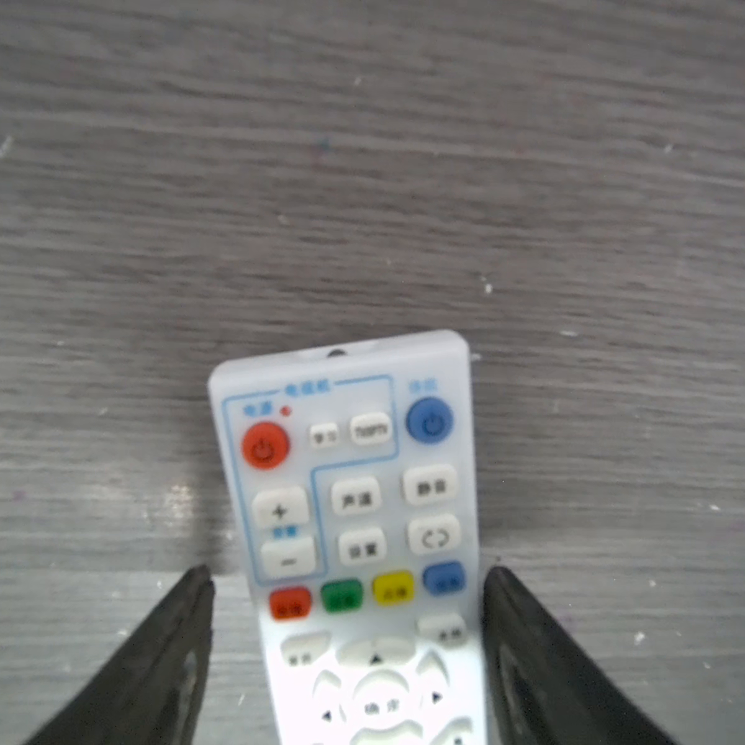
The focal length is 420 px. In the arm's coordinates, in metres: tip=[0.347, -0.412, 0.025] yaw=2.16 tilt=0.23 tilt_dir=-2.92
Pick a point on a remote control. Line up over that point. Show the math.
Remote control: at (343, 425)
Where the gripper would land: (339, 596)
Gap right in the image ~ -0.001 m
Gap up in the image ~ 0.042 m
Image right, in the arm's axes = (cos(yaw), sin(yaw)) = (cos(2.16), sin(2.16)) = (-0.556, 0.831)
Image up, in the arm's axes = (-sin(yaw), cos(yaw)) = (-0.831, -0.556)
Move = gap right * image right + gap up * image up = -0.001 * (-0.556, 0.831) + 0.042 * (-0.831, -0.556) = (-0.034, -0.024) m
Goal = tip + move = (0.347, -0.412) + (-0.034, -0.024) = (0.313, -0.436) m
Length of the move = sqrt((-0.034)**2 + (-0.024)**2) = 0.042 m
Lined up before the move (within 0.02 m)? 0.042 >= 0.02, so no
